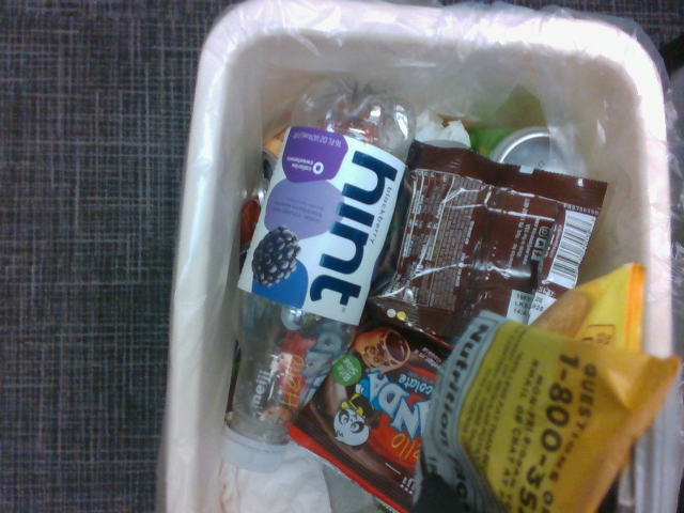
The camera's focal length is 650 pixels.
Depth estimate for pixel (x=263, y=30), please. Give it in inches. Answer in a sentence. I'd estimate 11.4 inches.
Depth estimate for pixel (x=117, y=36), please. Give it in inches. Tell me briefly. Around 18.5 inches.
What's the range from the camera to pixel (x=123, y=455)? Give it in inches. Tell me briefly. Roughly 17.6 inches from the viewpoint.
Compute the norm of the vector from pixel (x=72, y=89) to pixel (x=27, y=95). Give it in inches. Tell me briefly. Close to 1.2 inches.
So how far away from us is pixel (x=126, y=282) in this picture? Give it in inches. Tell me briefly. Around 18.0 inches.
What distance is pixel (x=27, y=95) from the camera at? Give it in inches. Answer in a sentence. I'd say 18.2 inches.
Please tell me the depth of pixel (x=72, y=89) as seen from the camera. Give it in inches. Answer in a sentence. It's about 18.3 inches away.
